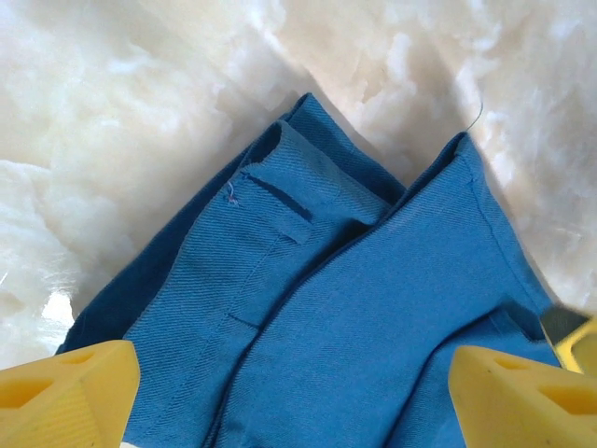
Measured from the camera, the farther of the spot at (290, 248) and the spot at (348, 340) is the spot at (348, 340).
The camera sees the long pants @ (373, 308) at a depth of 23.5 cm.
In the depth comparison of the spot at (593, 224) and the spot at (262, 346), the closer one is the spot at (262, 346).
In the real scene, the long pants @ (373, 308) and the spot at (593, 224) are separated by 24.0 cm, point to point.
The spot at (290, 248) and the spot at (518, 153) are 18.7 cm apart.
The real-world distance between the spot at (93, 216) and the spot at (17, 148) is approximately 4.0 cm.
